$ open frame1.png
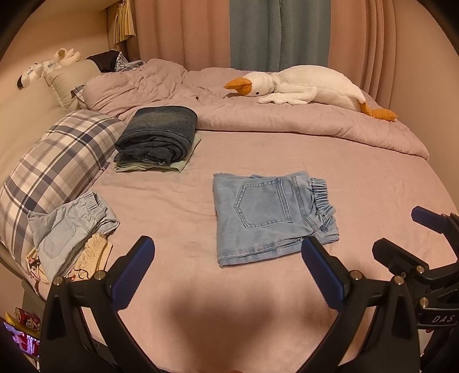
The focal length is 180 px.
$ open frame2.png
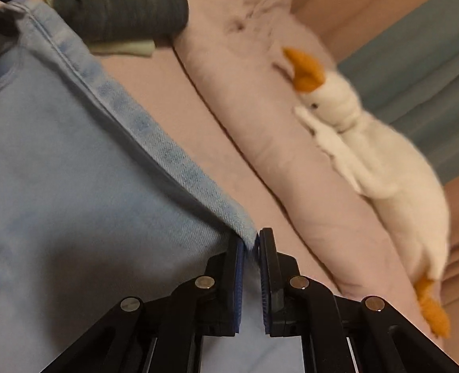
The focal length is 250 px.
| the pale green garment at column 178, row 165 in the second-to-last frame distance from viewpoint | 45.9 cm. |
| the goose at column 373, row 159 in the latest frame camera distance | 48.9 cm. |
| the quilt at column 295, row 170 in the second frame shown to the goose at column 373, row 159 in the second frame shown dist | 25.8 cm. |
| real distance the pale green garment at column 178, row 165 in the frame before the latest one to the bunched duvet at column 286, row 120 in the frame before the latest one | 39.1 cm. |
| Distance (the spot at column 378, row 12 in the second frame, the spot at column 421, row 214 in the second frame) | 95.6 cm. |
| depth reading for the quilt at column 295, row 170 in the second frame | 37.4 cm. |
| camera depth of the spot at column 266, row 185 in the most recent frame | 39.8 cm. |
